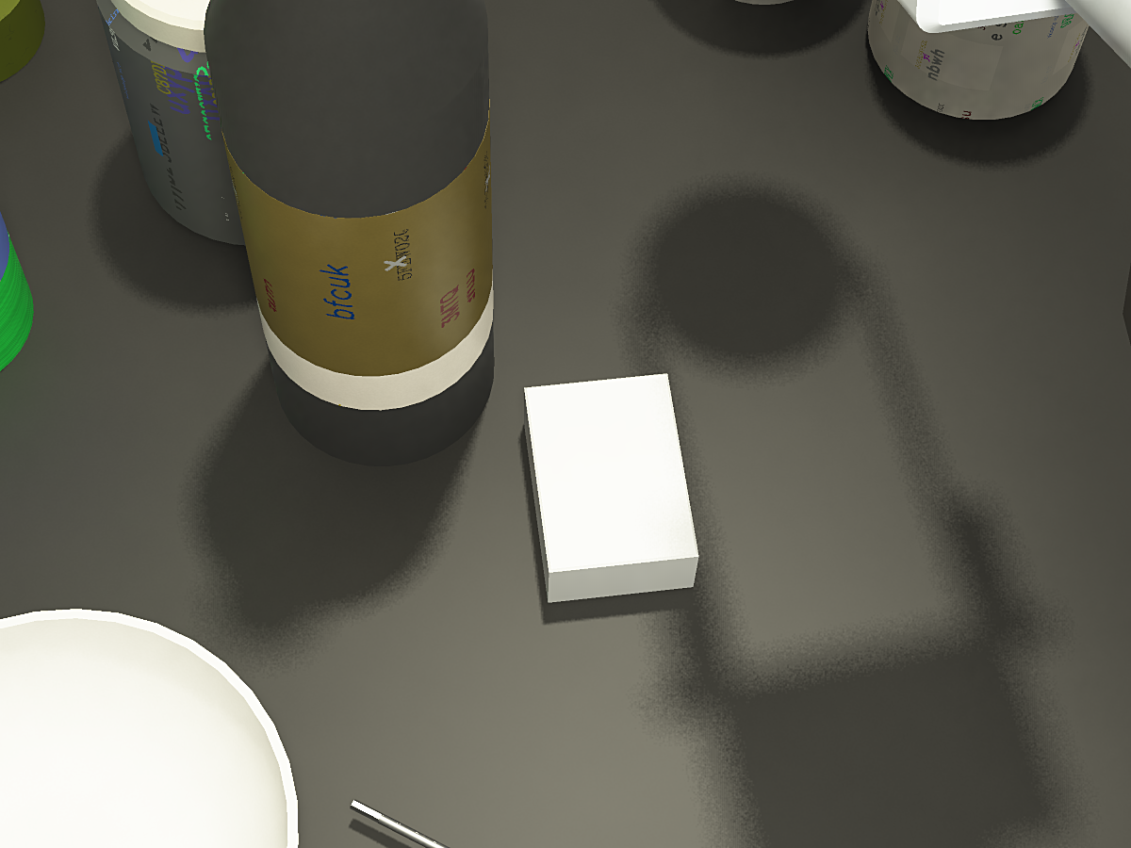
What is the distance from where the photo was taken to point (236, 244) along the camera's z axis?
739mm

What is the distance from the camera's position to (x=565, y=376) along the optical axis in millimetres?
724

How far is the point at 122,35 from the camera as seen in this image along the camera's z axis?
65.9cm

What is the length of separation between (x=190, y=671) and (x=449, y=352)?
0.126m

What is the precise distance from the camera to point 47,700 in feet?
2.119

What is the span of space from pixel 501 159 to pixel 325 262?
184 mm

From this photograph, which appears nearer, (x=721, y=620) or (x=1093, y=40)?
(x=721, y=620)

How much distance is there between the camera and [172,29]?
25.29 inches

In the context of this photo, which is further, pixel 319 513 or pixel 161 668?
pixel 319 513

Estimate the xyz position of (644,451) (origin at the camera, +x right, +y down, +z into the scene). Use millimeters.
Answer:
(26, 9, 681)

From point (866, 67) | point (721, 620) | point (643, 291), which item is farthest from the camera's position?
point (866, 67)

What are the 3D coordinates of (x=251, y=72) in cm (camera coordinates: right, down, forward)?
(-8.1, -9.1, 53.8)

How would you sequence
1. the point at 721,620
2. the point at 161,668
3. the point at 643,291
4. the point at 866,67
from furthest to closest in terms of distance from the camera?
1. the point at 866,67
2. the point at 643,291
3. the point at 721,620
4. the point at 161,668

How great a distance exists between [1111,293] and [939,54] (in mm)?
105

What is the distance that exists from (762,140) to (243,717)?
0.971ft

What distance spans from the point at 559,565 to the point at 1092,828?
0.608 feet

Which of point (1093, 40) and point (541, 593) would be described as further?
point (1093, 40)

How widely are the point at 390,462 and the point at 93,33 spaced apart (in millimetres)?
218

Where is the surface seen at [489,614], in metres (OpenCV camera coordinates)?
(-0.025, 0.062, 0.681)

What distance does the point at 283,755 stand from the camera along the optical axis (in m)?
0.609

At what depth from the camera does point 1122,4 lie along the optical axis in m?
0.381

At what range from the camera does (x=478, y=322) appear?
2.172ft

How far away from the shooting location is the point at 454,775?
0.655m
